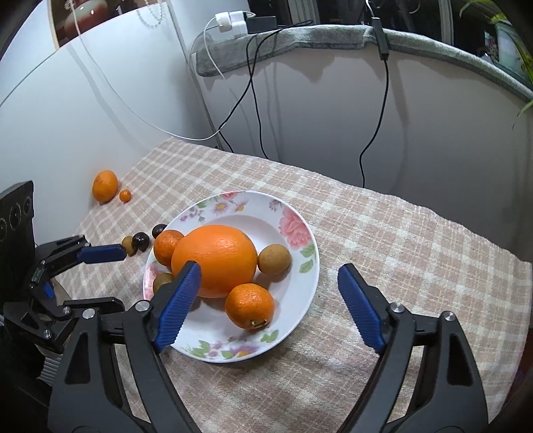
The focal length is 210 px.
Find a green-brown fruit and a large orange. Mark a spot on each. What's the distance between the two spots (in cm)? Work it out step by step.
Green-brown fruit: pixel (274, 259), depth: about 17.0 cm
Large orange: pixel (225, 253), depth: about 15.0 cm
Gap across the image: about 3.9 cm
Depth gap = 17.0 - 15.0 = 2.0 cm
Total distance = sqrt(gap across the image^2 + depth gap^2) = sqrt(3.9^2 + 2.0^2) = 4.4 cm
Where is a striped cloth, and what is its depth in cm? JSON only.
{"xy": [422, 259], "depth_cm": 16.5}
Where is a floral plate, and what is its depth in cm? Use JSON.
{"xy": [208, 335], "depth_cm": 14.7}
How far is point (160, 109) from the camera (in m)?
0.44
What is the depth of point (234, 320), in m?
0.14
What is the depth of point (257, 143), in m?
0.54
